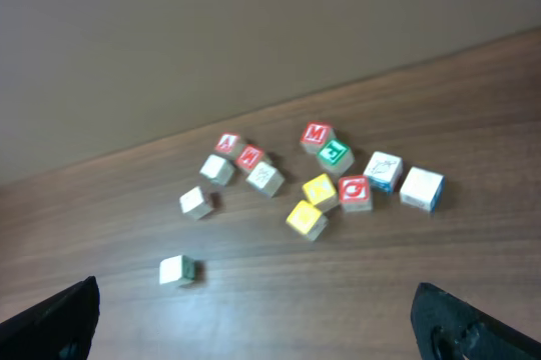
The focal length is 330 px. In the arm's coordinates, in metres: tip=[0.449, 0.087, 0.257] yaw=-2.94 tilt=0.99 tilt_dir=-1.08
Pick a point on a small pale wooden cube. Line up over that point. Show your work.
Small pale wooden cube: pixel (265, 179)
Spot straight below the gripper: (368, 340)
Gap right in the image ≈ -0.094 m
Gap up in the image ≈ 0.180 m
Image right, in the arm's axes = (cos(yaw), sin(yaw)) = (cos(-2.94), sin(-2.94)) = (-0.980, -0.200)
Image up, in the arm's axes = (-sin(yaw), cos(yaw)) = (0.200, -0.980)
Move = gap right × image right + gap up × image up = -0.094 × (-0.980, -0.200) + 0.180 × (0.200, -0.980) = (0.128, -0.158) m
Goal = tip + move = (0.449, 0.087) + (0.128, -0.158) = (0.577, -0.071) m
Length of the move = √(0.128² + (-0.158)²) = 0.203 m
Already lined up (within 0.02 m)? 0.203 ≥ 0.02, so no
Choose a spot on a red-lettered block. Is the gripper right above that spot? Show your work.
Red-lettered block: pixel (355, 196)
Spot straight below the gripper: (368, 340)
Gap right in the image ≈ 0.010 m, ignoring height (the point only appears left of the landing spot because of the viewpoint)
Gap up in the image ≈ 0.137 m
Image right, in the arm's axes = (cos(yaw), sin(yaw)) = (cos(-2.94), sin(-2.94)) = (-0.980, -0.200)
Image up, in the arm's axes = (-sin(yaw), cos(yaw)) = (0.200, -0.980)
Move = gap right × image right + gap up × image up = 0.010 × (-0.980, -0.200) + 0.137 × (0.200, -0.980) = (0.018, -0.136) m
Goal = tip + move = (0.449, 0.087) + (0.018, -0.136) = (0.467, -0.049) m
Length of the move = √(0.018² + (-0.136)²) = 0.137 m
Lined up (within 0.02 m)? 0.137 ≥ 0.02, so no
